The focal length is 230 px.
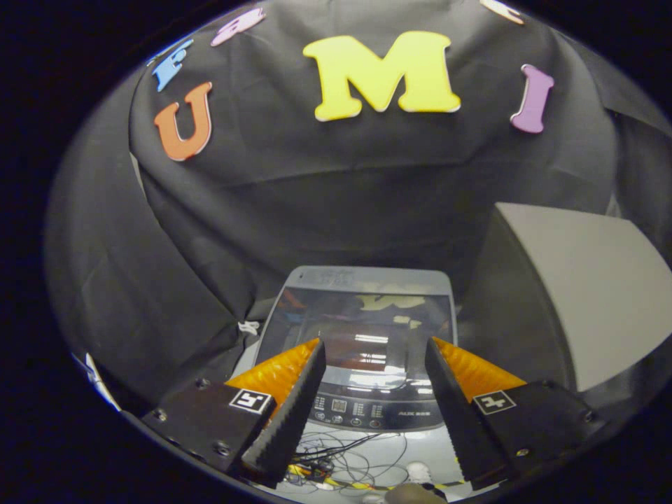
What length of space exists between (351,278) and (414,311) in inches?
5.83

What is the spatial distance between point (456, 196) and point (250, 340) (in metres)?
1.27

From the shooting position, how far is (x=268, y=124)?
1.657 feet

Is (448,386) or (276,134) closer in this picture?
(448,386)

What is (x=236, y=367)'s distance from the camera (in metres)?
1.02

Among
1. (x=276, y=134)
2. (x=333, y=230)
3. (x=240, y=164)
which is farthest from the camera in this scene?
(x=333, y=230)

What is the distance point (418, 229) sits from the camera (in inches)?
27.38

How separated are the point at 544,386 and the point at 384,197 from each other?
636 mm

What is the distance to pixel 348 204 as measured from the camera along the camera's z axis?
0.67 meters

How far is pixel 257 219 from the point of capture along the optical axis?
76.3 cm

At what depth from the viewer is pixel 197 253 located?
88.3 centimetres

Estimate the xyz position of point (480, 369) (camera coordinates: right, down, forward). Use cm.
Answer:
(7.3, 7.4, 8.6)

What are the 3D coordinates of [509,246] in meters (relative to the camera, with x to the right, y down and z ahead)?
(0.225, -0.009, 0.231)

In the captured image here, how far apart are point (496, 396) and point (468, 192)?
65.8 cm

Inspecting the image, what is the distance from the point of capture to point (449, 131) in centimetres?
43.8

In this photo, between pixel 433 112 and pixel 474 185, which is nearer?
pixel 433 112

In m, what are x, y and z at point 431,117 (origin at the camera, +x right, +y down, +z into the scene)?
(0.213, -0.385, 0.423)

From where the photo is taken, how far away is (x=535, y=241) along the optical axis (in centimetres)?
19.2

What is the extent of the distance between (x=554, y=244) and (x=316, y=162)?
582 millimetres

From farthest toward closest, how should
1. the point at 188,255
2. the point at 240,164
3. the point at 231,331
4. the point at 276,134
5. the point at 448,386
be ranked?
the point at 231,331 → the point at 188,255 → the point at 240,164 → the point at 276,134 → the point at 448,386

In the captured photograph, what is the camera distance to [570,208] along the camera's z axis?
41.2cm

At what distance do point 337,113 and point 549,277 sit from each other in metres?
0.57

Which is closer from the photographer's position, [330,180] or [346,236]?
[330,180]
